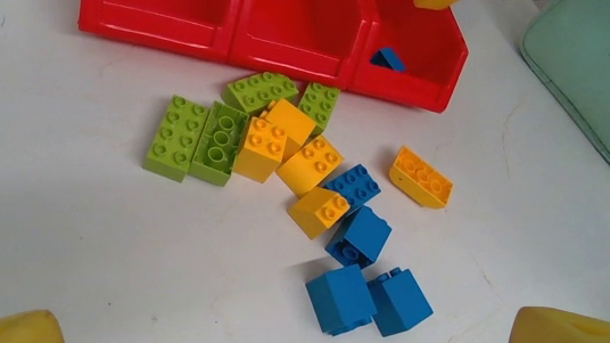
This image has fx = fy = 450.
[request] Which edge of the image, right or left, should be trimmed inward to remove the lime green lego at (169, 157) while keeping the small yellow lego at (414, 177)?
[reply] Left
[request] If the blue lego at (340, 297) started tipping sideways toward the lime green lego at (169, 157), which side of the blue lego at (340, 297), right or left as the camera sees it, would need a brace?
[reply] Left
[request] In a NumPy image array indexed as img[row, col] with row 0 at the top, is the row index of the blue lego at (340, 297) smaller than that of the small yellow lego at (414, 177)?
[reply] No
